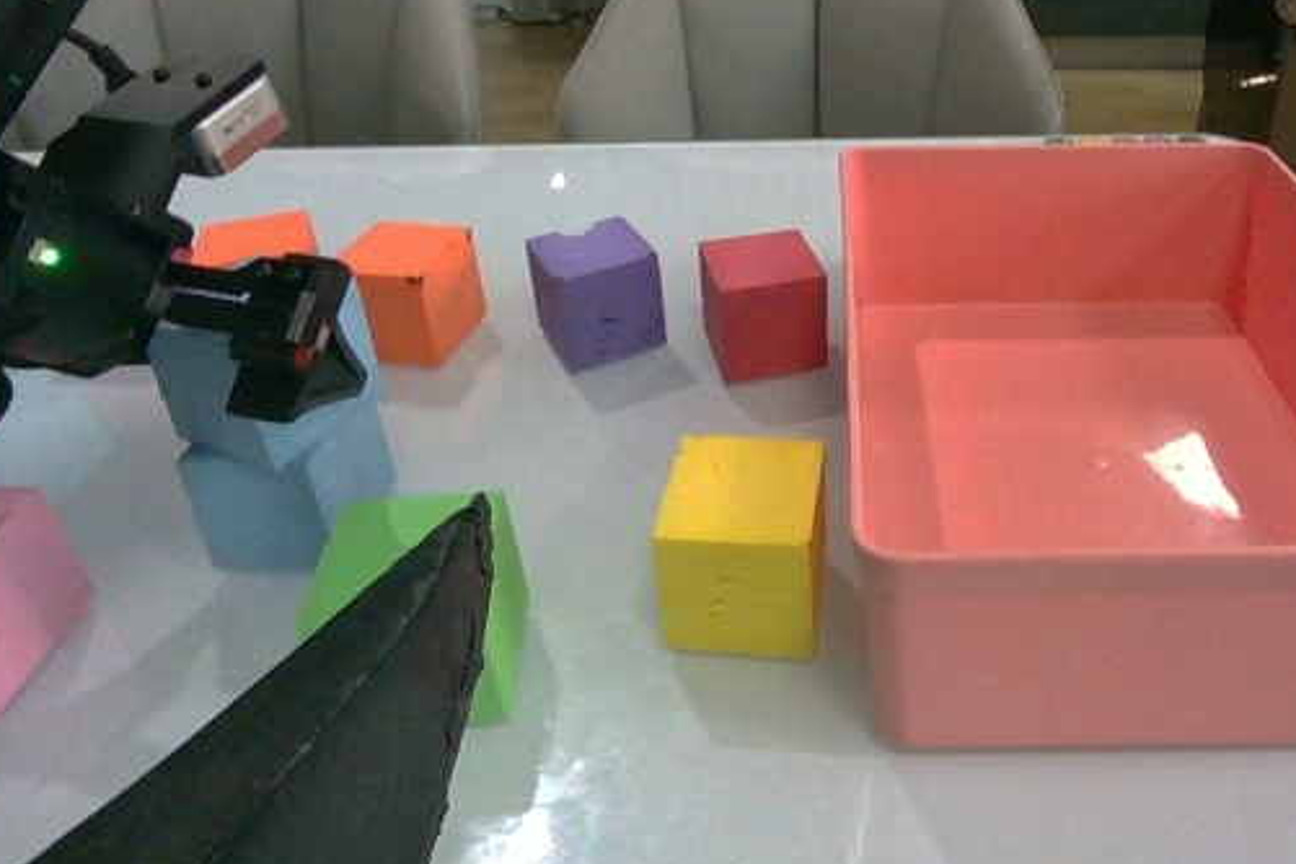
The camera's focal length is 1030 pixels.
Prompt: Which side border of the image, left or right, has more space between it and the pink bin near (1134,366)?
Response: Left

Prompt: From which side should air be blown at the pink bin near (1134,366) to move it away from the photo's middle, left or right?
Response: Left

